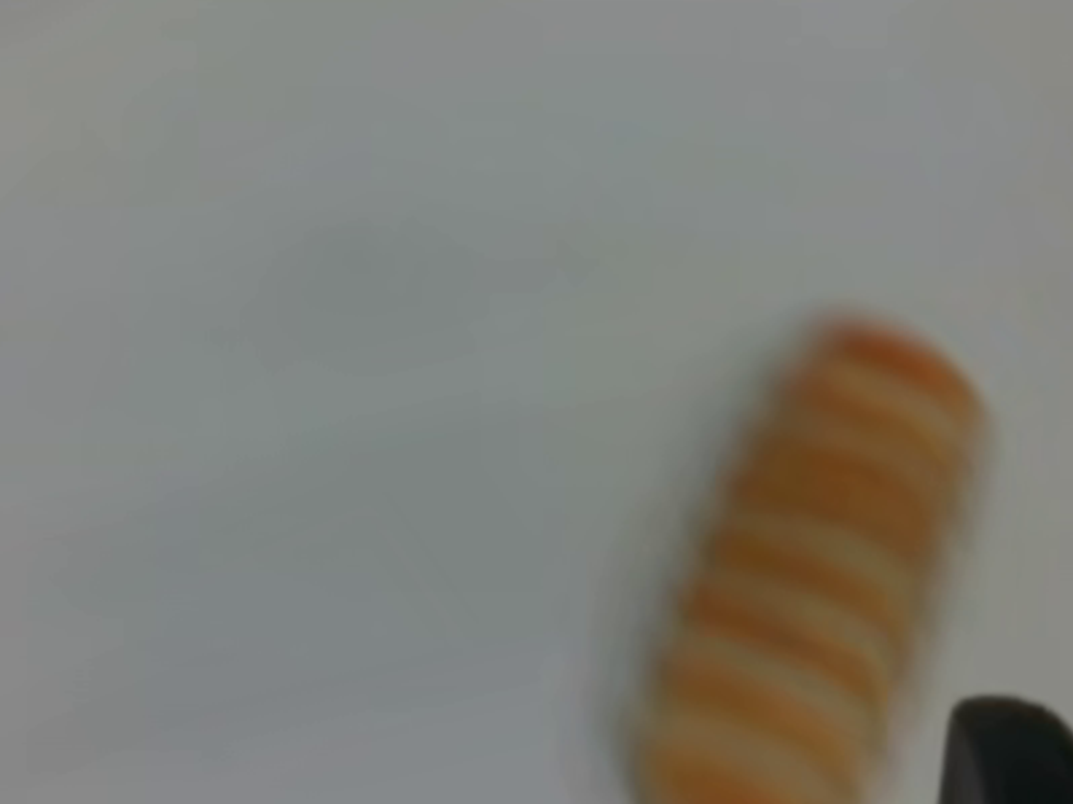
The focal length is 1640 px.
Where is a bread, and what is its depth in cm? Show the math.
Position in the image: (810, 587)
Opposite edges: (692, 553), (926, 632)
Size in pixels = √((926 - 692)² + (632 - 553)²) = 247 px
Real size ≈ 6.2 cm
Depth = focal length · real size / size in pixels = 1640 · 6.2 / 247 = 41.2 cm
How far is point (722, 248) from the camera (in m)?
0.51
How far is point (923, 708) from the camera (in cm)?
43.8
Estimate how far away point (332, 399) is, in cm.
48.7
